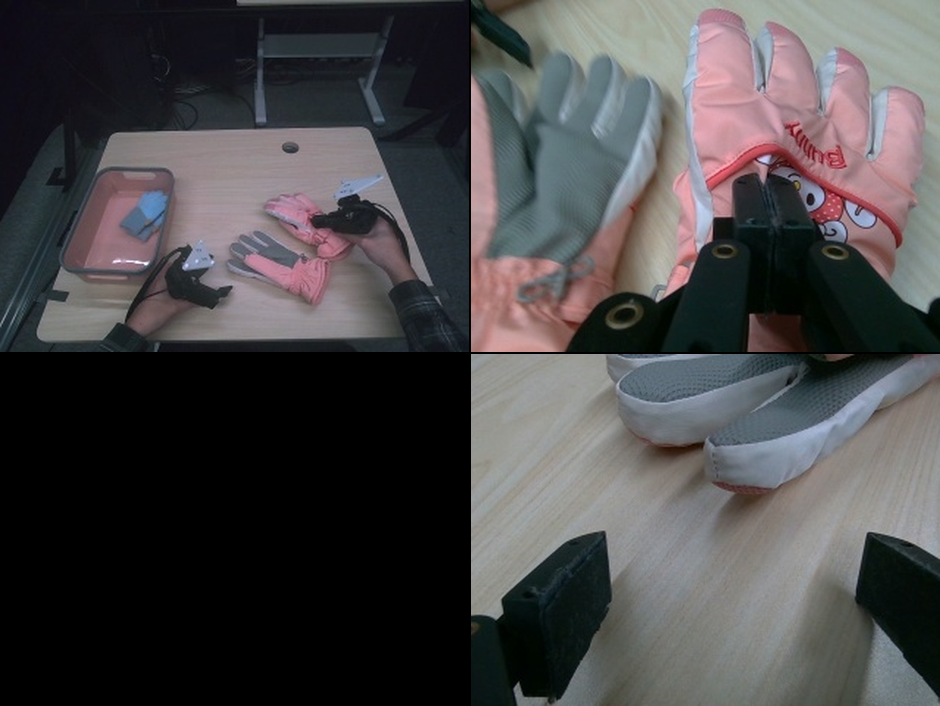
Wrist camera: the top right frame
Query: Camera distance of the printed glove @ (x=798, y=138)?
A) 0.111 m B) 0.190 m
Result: A
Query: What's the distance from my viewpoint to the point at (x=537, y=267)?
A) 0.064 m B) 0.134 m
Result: B
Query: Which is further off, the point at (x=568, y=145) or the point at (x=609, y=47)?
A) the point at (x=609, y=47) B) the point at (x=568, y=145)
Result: A
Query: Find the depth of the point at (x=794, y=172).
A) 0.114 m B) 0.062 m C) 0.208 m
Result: A
